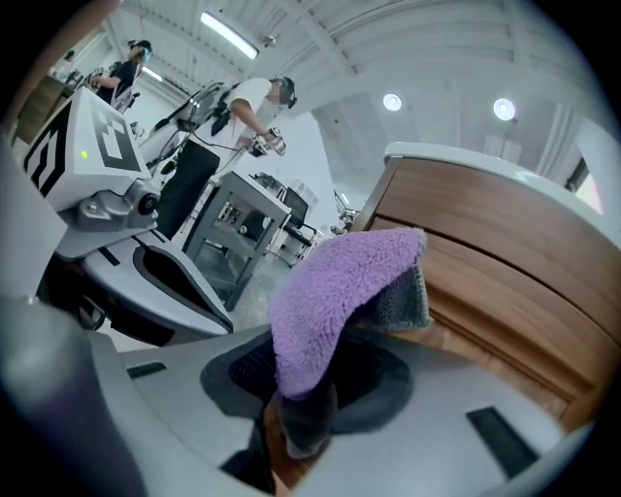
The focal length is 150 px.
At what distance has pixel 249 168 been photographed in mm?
2398

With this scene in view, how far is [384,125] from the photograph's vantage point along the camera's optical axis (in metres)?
3.437

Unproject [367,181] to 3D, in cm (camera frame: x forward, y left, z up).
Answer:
(574.6, -243.7, 300.5)

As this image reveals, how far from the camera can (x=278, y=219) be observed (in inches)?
33.10

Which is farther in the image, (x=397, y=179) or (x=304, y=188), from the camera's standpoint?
(x=304, y=188)

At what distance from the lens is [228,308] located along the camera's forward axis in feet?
2.791

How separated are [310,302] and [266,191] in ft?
2.567

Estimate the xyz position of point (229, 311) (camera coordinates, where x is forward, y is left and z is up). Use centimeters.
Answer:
(86.6, 54.4, -40.6)

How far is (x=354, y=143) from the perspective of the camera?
4652 mm

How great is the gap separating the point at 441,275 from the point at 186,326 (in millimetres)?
157

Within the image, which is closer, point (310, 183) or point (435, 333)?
point (435, 333)

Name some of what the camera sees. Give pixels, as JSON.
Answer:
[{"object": "cloth", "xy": [340, 297]}]

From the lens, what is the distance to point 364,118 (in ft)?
11.783

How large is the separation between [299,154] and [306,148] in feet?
0.995

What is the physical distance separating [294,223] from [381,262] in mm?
2042

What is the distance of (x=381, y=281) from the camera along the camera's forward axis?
0.199 ft

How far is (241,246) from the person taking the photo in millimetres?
777

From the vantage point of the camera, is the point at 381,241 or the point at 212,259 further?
the point at 212,259
